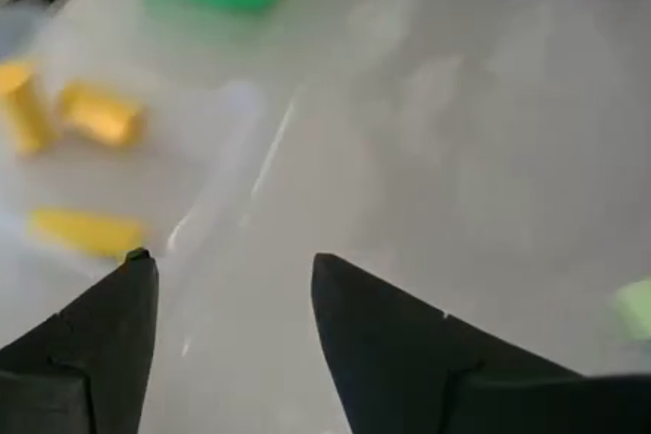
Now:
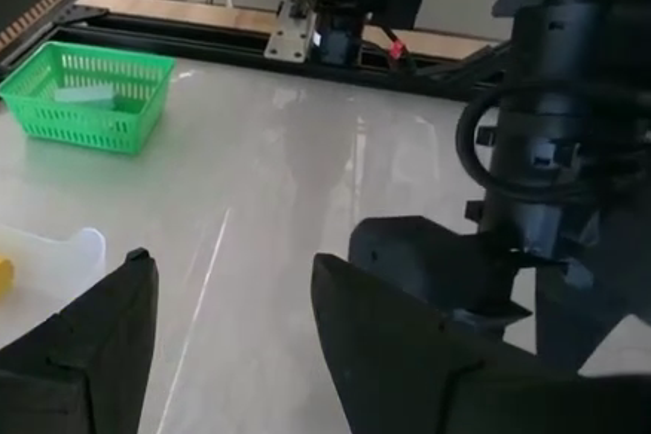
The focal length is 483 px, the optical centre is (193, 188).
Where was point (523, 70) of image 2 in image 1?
moved
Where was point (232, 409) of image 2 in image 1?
hidden
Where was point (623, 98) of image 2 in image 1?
moved
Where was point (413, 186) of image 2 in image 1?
[578, 71]
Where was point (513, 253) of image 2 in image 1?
moved
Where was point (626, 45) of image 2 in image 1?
moved
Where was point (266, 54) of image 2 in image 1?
out of view
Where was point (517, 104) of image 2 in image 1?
moved
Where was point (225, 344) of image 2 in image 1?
[357, 215]
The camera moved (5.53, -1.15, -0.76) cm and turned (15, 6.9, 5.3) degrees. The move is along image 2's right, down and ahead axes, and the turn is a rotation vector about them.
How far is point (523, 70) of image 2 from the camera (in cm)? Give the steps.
Match in image 1: it moved, so can't triangulate
Estimated depth: about 21.5 cm
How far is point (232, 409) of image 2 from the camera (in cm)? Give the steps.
Match in image 1: hidden, so can't triangulate
Estimated depth: about 29.6 cm
